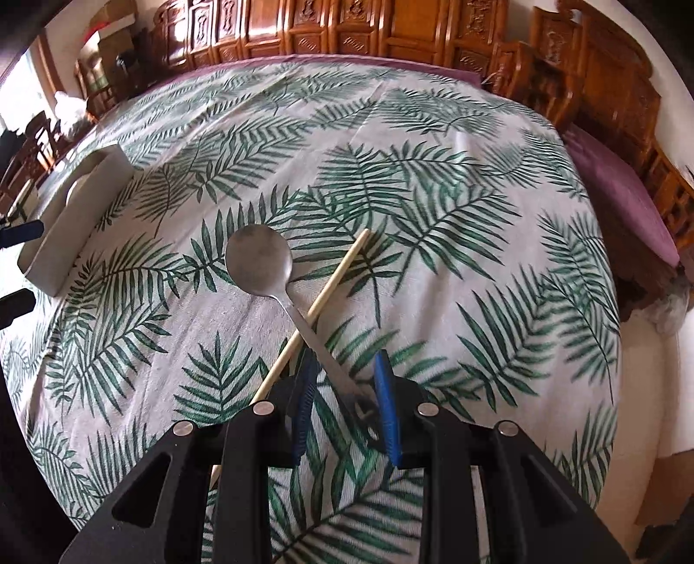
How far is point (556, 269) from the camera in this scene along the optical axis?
16.7 centimetres

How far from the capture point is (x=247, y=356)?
0.474ft

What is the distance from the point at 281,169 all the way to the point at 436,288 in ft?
0.550

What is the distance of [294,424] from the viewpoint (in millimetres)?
73

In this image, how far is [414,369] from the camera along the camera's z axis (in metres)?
0.139

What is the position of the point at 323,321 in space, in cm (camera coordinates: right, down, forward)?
(-1.3, 1.6, 15.3)

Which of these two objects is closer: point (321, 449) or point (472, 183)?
point (321, 449)

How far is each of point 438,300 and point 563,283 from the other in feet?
0.388

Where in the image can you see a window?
(26,73)

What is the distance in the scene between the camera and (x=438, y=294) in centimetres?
15.9

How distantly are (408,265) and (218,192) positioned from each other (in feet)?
0.573

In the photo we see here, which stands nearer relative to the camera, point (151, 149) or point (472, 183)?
point (472, 183)

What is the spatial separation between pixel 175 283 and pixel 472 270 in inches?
8.27

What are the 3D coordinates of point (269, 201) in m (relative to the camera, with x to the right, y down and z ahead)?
(-0.060, -0.073, 0.199)

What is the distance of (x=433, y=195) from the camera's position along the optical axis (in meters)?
0.200

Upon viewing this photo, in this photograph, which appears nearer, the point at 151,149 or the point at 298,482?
the point at 298,482

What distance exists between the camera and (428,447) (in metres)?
0.063

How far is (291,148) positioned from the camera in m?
0.234
